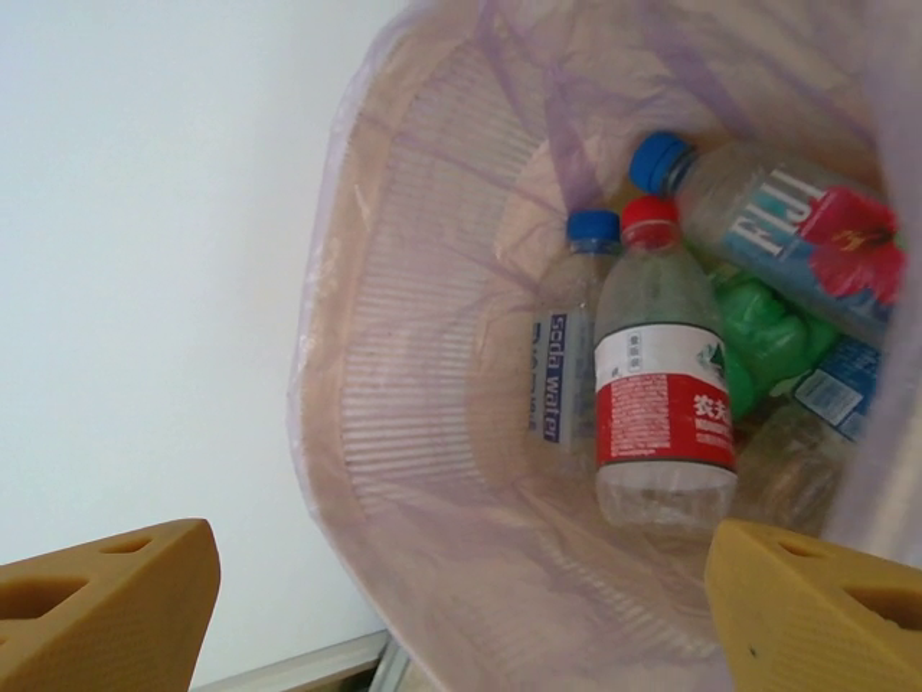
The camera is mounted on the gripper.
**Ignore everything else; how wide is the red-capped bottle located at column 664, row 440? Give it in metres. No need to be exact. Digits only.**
0.06

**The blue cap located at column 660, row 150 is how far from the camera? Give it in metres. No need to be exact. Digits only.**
0.29

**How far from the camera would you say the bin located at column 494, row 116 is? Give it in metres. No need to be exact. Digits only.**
0.27

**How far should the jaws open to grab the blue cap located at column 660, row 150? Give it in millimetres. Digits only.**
21

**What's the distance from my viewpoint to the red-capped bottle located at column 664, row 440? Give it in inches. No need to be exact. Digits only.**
10

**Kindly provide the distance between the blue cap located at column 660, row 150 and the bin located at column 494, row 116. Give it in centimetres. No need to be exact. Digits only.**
9

